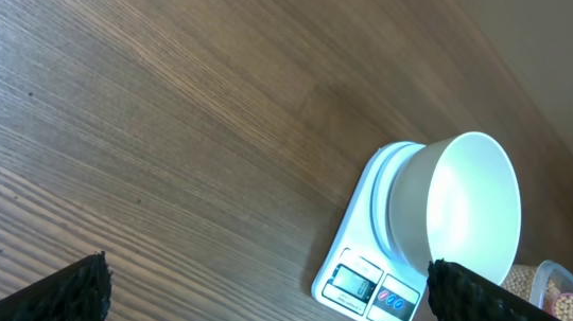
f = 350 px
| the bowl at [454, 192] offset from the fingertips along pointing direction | 28.6 cm |
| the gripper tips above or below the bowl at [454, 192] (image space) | below |
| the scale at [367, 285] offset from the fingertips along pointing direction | 20.4 cm |
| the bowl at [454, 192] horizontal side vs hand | right |
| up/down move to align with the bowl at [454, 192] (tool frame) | 15.4 cm down |
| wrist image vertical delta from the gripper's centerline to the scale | 22.2 cm down |
